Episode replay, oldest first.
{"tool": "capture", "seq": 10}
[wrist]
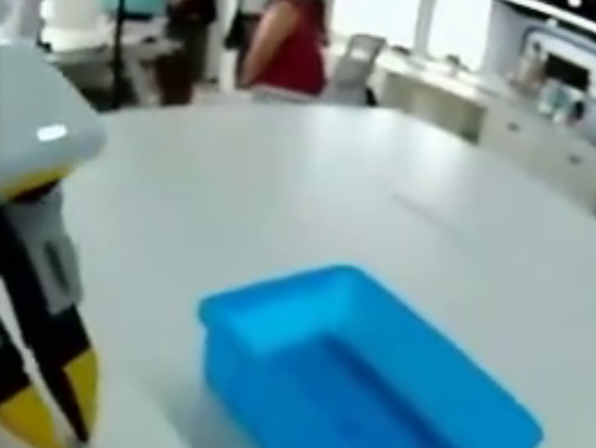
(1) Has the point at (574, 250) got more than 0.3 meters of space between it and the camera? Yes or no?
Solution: yes
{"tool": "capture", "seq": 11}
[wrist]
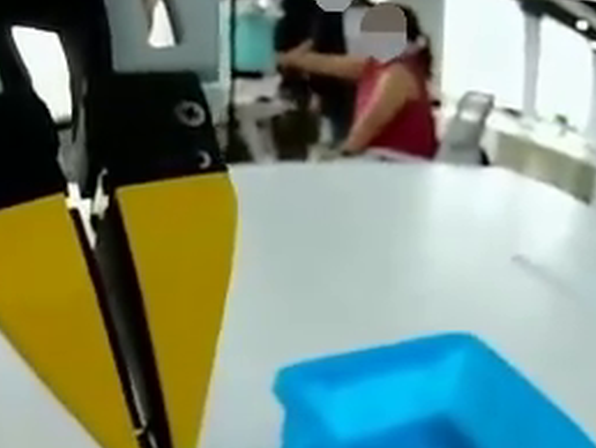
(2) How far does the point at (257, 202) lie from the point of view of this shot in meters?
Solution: about 0.65 meters
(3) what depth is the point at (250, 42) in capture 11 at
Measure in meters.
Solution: about 1.96 meters
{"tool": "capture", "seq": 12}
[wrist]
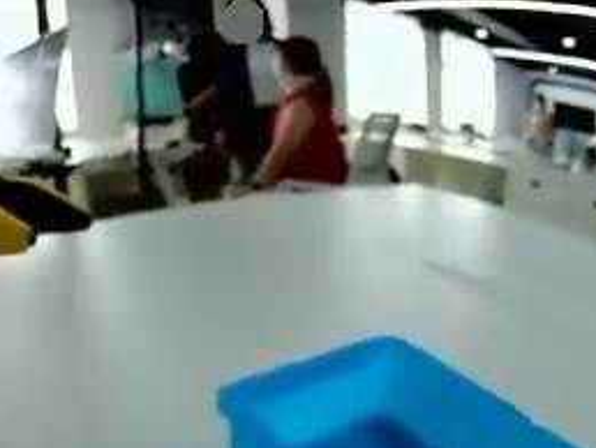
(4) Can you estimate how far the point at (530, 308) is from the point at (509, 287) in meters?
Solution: about 0.06 meters
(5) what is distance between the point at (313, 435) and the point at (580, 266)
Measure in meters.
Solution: about 0.66 meters
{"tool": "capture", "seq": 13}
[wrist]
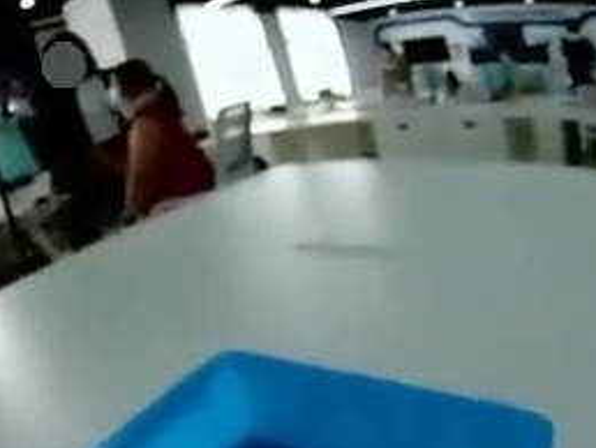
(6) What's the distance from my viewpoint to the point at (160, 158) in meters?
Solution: about 1.79 meters
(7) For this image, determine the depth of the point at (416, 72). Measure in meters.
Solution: about 5.14 meters
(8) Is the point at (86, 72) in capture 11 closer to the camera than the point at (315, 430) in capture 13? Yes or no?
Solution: yes
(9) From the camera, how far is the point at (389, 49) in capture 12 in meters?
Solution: about 5.26 meters
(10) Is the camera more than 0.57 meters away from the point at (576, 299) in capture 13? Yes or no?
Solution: no
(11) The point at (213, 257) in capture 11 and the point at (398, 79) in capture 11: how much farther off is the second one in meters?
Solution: about 1.73 meters
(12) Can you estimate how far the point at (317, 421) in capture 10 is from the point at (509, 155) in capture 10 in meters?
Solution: about 2.72 meters
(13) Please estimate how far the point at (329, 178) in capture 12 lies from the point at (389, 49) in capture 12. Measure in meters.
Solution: about 3.91 meters
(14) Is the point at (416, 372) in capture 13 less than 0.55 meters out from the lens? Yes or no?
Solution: yes
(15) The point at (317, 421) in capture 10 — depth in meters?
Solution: about 0.20 meters
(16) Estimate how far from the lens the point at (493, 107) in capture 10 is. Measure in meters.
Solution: about 2.67 meters
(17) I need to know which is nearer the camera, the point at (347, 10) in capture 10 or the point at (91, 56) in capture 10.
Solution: the point at (91, 56) in capture 10
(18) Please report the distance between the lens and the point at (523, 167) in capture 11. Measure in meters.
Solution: about 3.08 meters
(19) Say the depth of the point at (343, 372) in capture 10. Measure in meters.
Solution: about 0.31 meters
